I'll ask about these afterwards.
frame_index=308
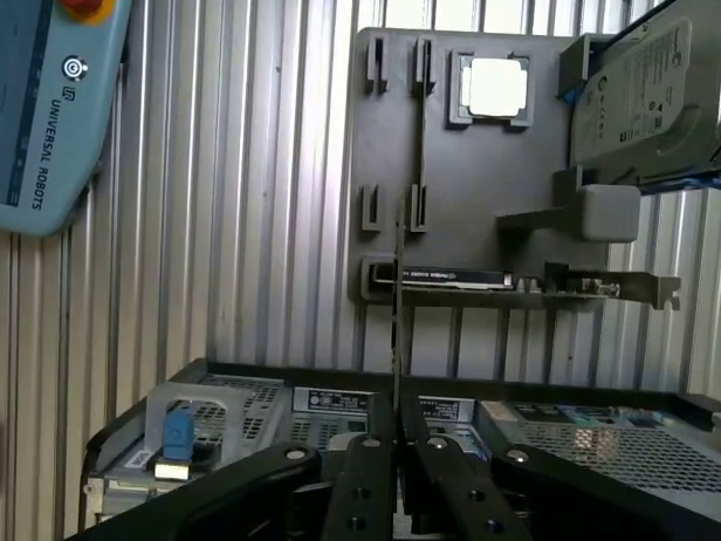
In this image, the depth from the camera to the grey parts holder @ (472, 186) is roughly 37 cm.
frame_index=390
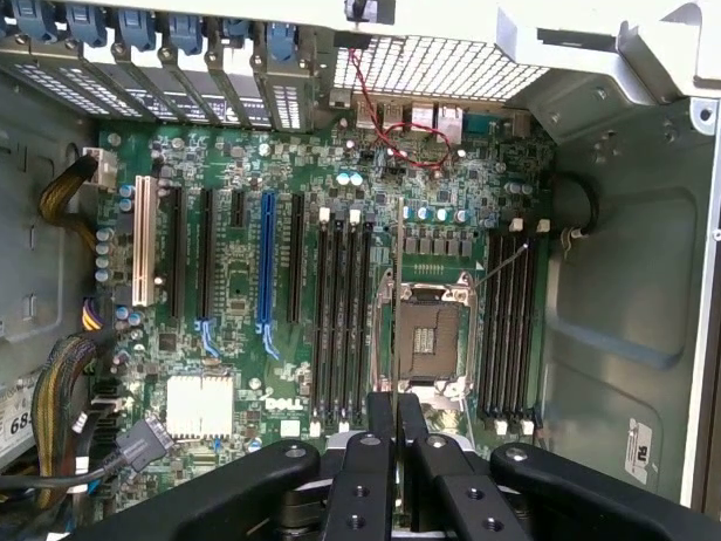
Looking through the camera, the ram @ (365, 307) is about 33 cm away.
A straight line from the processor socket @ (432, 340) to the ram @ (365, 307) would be 6 cm long.
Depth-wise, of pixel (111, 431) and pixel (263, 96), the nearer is pixel (263, 96).
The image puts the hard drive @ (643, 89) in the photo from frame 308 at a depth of 28 cm.
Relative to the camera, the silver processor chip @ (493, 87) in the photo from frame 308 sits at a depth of 35 cm.
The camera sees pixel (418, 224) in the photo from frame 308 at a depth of 35 cm.
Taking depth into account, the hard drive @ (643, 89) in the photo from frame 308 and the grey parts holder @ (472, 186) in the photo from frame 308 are 13 cm apart.
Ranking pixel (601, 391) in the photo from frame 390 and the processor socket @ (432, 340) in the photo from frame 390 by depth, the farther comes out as the processor socket @ (432, 340) in the photo from frame 390.
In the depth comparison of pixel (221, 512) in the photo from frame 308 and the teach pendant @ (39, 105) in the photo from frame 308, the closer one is pixel (221, 512) in the photo from frame 308.
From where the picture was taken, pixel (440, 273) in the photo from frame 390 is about 34 cm away.
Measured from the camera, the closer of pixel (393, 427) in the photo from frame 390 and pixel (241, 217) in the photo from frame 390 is pixel (393, 427) in the photo from frame 390.
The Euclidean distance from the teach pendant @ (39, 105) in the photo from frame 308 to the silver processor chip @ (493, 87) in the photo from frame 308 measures 33 cm.
